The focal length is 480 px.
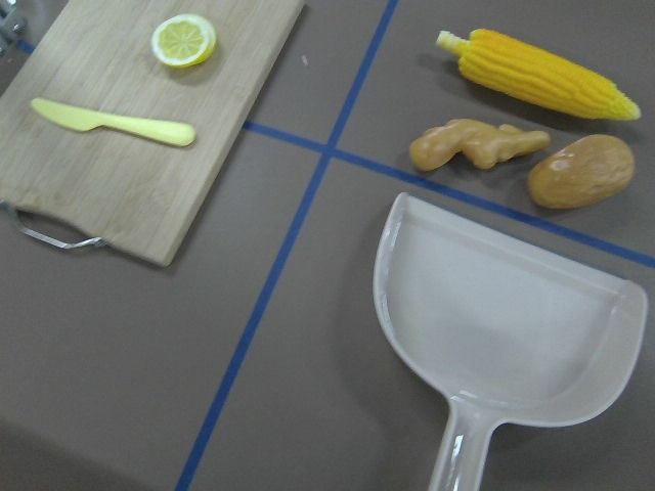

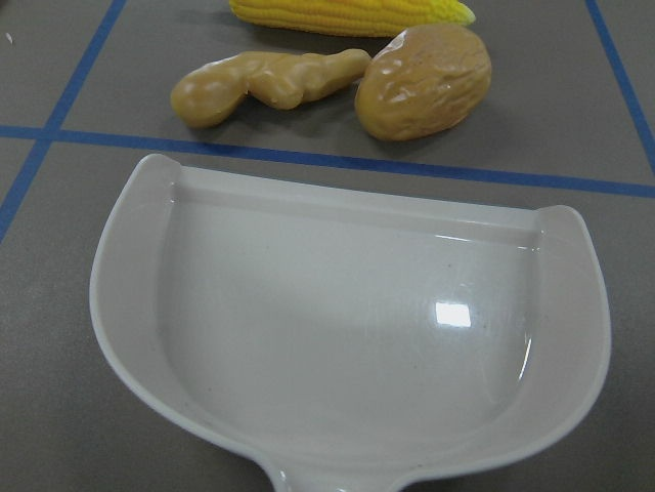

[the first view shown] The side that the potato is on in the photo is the right.
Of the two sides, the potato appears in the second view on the right.
